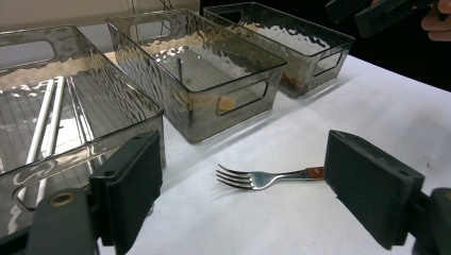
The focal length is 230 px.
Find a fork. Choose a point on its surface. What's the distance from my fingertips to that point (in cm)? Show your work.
Where the fingertips would meet: at (245, 143), depth ≈ 11.4 cm
Fork: at (248, 181), depth ≈ 25.0 cm
Ahead = object depth - fingertip depth = 25.0 - 11.4 = 13.6 cm
Right of the fingertips ≈ 1.5 cm
Down from the fingertips ≈ 5.0 cm
Total distance = sqrt(ahead^2 + right^2 + down^2) = sqrt(13.6^2 + 1.5^2 + 5.0^2) = 14.6 cm
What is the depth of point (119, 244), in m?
0.068
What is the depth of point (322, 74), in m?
0.400
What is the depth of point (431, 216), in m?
0.057
